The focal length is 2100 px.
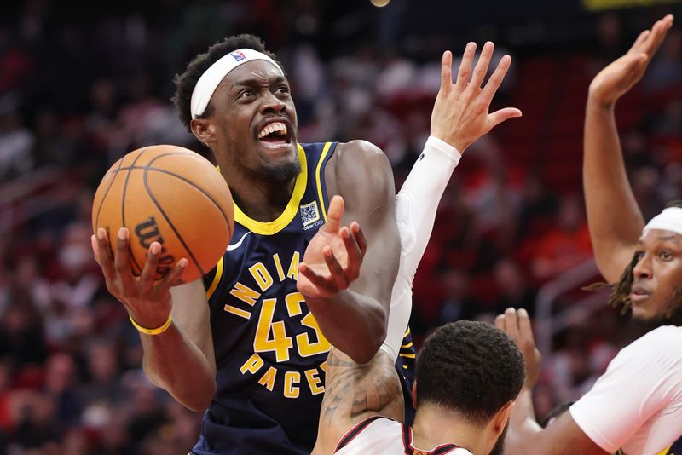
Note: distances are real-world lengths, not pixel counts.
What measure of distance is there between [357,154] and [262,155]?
1.21 ft

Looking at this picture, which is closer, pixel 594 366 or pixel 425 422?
pixel 425 422

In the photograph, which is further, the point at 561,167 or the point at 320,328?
the point at 561,167

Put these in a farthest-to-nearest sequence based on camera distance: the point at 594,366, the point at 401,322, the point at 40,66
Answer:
the point at 40,66 → the point at 594,366 → the point at 401,322

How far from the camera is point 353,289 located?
283 inches

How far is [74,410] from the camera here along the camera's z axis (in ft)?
69.6

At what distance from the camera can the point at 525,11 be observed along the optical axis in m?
26.2

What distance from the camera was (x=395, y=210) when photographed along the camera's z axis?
8.01m

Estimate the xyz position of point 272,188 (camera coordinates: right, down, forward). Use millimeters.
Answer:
(-268, -151, 8195)

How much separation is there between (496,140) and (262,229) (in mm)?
18524

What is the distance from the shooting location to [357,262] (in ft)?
20.4

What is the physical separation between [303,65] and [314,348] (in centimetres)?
2090

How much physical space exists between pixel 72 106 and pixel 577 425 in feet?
77.6

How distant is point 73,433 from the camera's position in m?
20.0

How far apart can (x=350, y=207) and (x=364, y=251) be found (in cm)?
145

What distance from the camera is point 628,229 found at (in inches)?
380

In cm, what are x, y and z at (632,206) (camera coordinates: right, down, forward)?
(134, -10, 969)

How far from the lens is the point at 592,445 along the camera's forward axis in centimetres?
756

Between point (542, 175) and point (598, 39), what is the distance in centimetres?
357

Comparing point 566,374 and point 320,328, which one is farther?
point 566,374

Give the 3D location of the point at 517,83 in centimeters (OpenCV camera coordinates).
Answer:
(238, -194, 2844)

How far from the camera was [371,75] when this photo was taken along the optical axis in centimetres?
2787

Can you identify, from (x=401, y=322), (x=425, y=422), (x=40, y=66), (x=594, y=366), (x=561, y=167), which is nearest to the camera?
(x=425, y=422)
